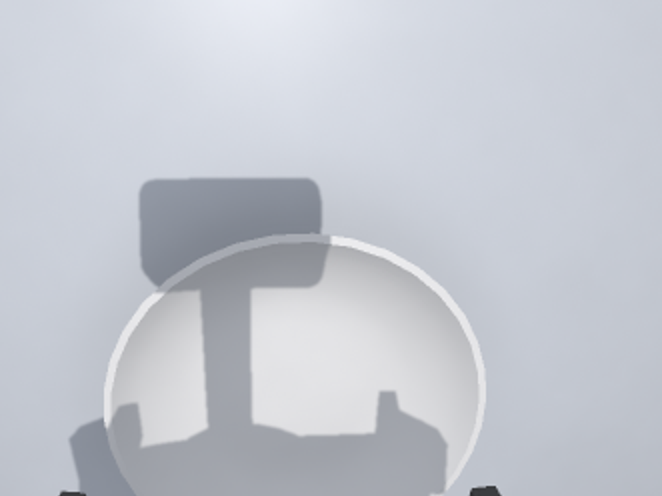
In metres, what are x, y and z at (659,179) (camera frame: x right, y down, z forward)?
(0.147, -0.035, 0.238)

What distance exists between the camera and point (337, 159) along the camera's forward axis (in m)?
0.219

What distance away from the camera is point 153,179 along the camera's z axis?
0.212 meters

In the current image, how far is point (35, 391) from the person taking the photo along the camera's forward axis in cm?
22.8

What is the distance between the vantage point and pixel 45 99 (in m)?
0.197

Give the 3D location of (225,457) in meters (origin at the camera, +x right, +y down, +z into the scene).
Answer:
(-0.046, 0.091, 0.243)

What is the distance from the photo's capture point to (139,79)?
201 millimetres

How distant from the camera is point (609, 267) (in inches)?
9.72

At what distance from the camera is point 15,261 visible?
0.696ft

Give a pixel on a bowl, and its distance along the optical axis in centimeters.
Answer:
(295, 397), 24.0 centimeters

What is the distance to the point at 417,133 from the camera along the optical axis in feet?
0.722
